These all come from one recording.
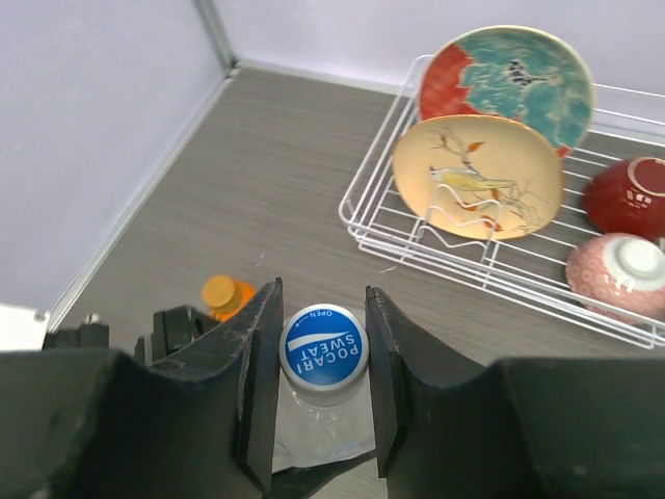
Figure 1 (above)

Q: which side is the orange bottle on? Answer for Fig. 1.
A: Left
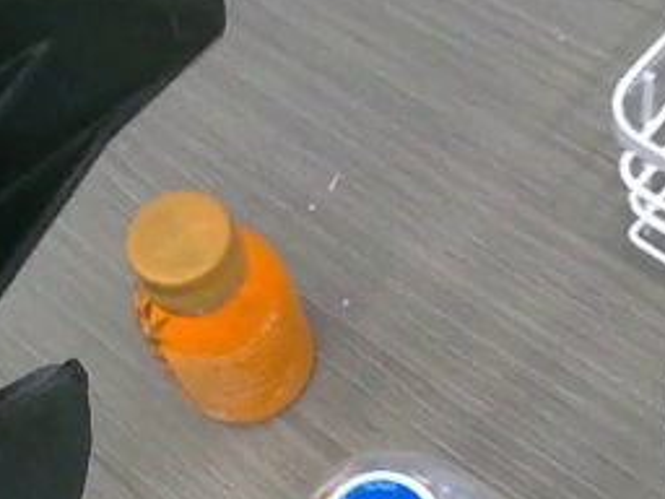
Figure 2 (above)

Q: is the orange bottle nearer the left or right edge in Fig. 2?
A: Left
